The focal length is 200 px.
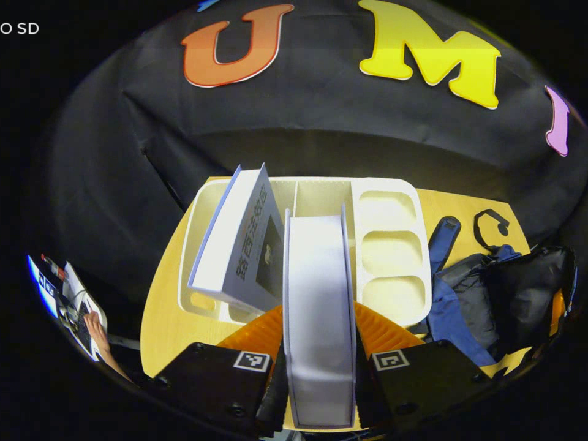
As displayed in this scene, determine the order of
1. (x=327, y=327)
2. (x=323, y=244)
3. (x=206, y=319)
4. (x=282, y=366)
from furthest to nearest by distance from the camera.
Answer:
(x=206, y=319) → (x=323, y=244) → (x=327, y=327) → (x=282, y=366)

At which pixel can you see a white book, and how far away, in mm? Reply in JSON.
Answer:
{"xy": [318, 307], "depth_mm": 109}

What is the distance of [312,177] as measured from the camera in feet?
0.886

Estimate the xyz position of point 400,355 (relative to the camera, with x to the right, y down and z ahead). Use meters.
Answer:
(0.043, 0.067, 0.054)

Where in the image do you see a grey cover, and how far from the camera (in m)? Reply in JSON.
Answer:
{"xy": [241, 245], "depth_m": 0.157}

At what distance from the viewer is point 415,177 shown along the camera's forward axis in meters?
0.450

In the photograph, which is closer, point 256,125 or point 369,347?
point 369,347

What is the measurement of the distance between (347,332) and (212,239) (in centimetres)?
12.4

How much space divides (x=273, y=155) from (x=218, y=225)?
402mm

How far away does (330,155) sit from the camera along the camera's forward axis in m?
0.471

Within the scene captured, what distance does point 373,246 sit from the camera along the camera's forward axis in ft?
0.801

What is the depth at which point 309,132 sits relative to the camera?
433 mm

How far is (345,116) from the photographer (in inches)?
15.19

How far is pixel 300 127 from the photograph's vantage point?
42.6 cm

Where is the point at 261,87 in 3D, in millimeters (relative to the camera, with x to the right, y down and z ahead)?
(-93, -352, 349)

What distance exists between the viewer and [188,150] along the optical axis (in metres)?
0.534

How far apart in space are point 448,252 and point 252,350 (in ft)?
1.471

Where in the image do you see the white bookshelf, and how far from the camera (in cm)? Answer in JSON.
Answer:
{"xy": [388, 245], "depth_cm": 23.9}

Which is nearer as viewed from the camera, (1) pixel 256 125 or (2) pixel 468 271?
(2) pixel 468 271

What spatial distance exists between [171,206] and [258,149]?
1.614 ft
